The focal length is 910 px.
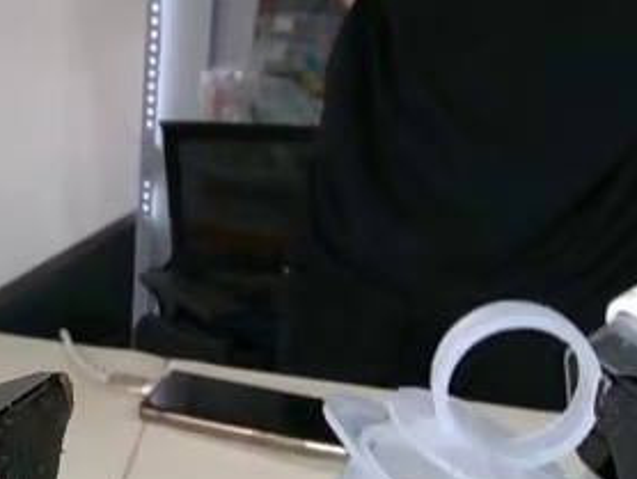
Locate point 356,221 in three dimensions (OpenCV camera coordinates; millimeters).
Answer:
(35, -16, 879)

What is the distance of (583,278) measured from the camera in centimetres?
87.1

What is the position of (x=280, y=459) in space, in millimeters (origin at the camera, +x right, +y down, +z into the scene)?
(-27, 156, 627)

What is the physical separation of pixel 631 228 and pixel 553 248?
77mm

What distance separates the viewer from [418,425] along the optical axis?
0.164m

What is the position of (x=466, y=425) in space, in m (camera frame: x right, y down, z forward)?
(0.028, 0.036, 0.174)

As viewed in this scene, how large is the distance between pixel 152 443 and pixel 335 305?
32.4cm

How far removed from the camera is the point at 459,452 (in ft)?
0.530

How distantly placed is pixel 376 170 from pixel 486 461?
72.7cm

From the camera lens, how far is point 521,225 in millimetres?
854

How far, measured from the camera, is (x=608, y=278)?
880 mm

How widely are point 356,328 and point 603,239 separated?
9.67 inches

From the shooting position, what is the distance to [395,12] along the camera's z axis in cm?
87.8

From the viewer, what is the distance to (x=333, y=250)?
2.939 feet

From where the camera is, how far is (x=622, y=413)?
100mm

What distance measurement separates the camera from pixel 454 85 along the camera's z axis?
86.1cm
